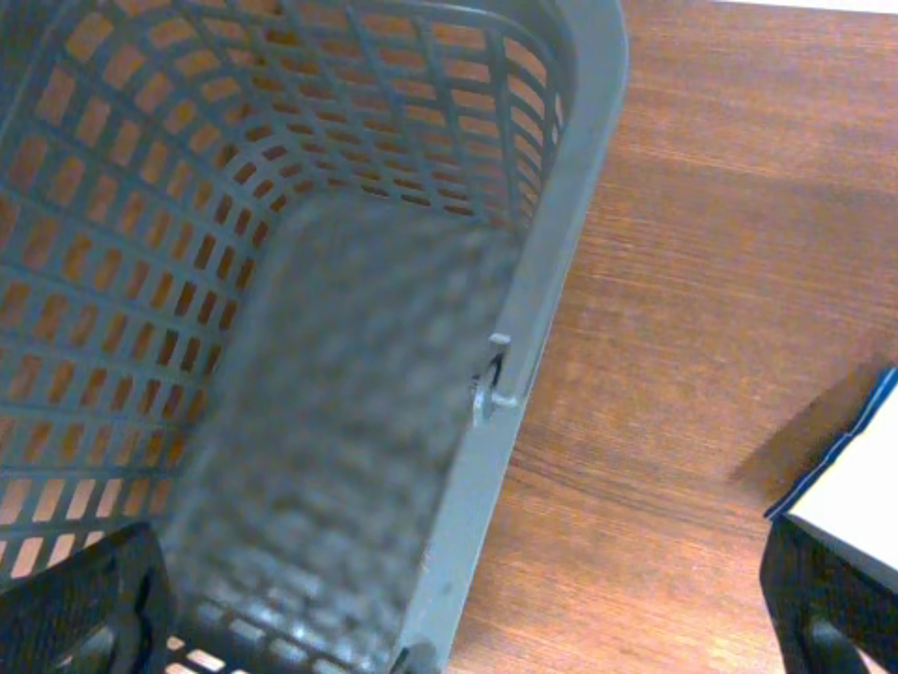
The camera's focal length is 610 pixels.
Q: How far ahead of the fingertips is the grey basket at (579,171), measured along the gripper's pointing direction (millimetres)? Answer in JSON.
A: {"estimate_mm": 134}
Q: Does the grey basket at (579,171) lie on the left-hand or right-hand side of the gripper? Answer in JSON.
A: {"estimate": "right"}
